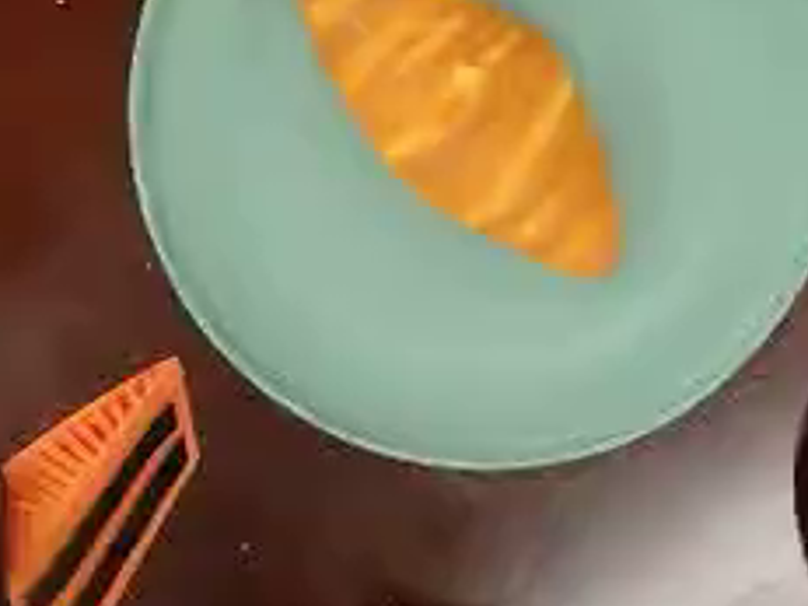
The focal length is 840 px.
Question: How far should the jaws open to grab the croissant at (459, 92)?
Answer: Side to side, the width of the croissant at (459, 92) is about 6.3 centimetres.

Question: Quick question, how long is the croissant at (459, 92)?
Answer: The actual length of the croissant at (459, 92) is close to 12.6 centimetres.

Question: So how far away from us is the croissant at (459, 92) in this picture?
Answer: The croissant at (459, 92) appears at a camera distance of 26.8 centimetres.

